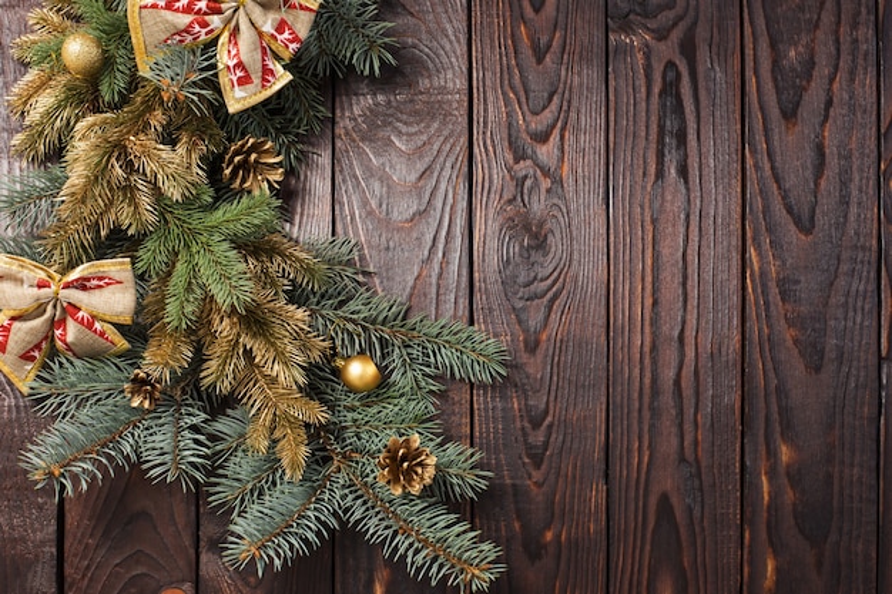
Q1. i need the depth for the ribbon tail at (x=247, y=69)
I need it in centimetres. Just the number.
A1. 85.1

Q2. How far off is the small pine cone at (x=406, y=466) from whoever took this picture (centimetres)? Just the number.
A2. 84.3

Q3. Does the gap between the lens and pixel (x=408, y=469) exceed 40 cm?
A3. Yes.

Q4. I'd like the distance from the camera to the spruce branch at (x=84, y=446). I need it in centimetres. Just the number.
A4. 84.7

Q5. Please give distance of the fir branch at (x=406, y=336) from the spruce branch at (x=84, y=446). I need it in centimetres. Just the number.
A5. 24.9

